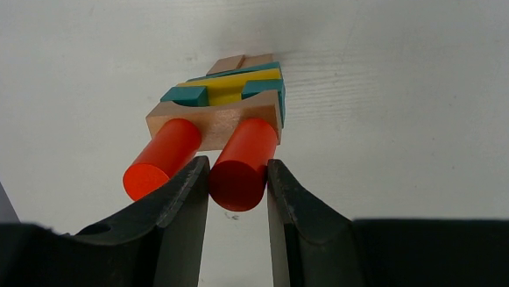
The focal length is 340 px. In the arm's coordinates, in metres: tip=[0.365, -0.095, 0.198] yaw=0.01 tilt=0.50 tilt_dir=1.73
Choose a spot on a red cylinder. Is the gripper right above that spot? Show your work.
Red cylinder: at (176, 142)
Spot straight below the gripper: (238, 164)
Offset right in the image ≈ -0.033 m
Offset up in the image ≈ 0.000 m
Image right, in the arm's axes = (cos(yaw), sin(yaw)) = (cos(0.01), sin(0.01)) = (1.000, 0.010)
Image up, in the arm's axes = (-sin(yaw), cos(yaw)) = (-0.010, 1.000)
Move = offset right × image right + offset up × image up = -0.033 × (1.000, 0.010) + 0.000 × (-0.010, 1.000) = (-0.033, 0.000) m
Goal = tip + move = (0.365, -0.095) + (-0.033, 0.000) = (0.332, -0.095) m
Length of the move = √((-0.033)² + 0.000²) = 0.033 m
Lined up (within 0.02 m)? 0.033 ≥ 0.02, so no
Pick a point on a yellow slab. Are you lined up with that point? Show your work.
Yellow slab: at (224, 89)
Spot straight below the gripper: (238, 164)
Offset right in the image ≈ -0.021 m
Offset up in the image ≈ 0.006 m
Image right, in the arm's axes = (cos(yaw), sin(yaw)) = (cos(0.01), sin(0.01)) = (1.000, 0.010)
Image up, in the arm's axes = (-sin(yaw), cos(yaw)) = (-0.010, 1.000)
Move = offset right × image right + offset up × image up = -0.021 × (1.000, 0.010) + 0.006 × (-0.010, 1.000) = (-0.021, 0.006) m
Goal = tip + move = (0.365, -0.095) + (-0.021, 0.006) = (0.344, -0.089) m
Length of the move = √((-0.021)² + 0.006²) = 0.022 m
Lined up (within 0.02 m)? 0.022 ≥ 0.02, so no
